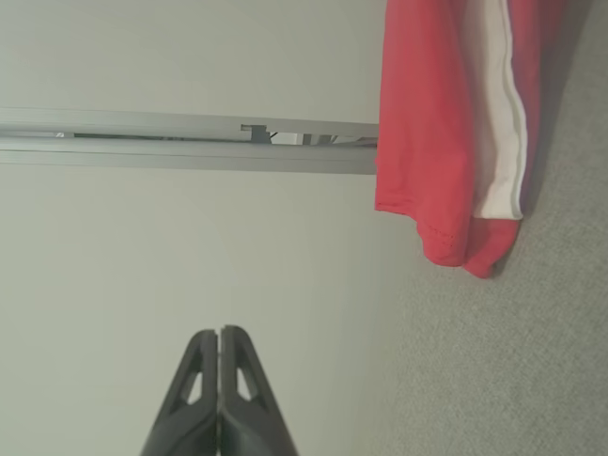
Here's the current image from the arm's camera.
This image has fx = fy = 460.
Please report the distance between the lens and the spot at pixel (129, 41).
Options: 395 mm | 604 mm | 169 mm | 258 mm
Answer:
604 mm
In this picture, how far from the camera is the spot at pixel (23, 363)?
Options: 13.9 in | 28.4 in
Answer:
28.4 in
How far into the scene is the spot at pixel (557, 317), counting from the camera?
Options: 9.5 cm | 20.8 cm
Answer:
20.8 cm
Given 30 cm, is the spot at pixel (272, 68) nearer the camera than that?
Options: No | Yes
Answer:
No
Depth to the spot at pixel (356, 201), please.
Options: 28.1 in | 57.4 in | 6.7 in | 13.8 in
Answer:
28.1 in
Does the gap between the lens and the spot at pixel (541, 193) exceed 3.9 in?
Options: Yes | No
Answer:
Yes
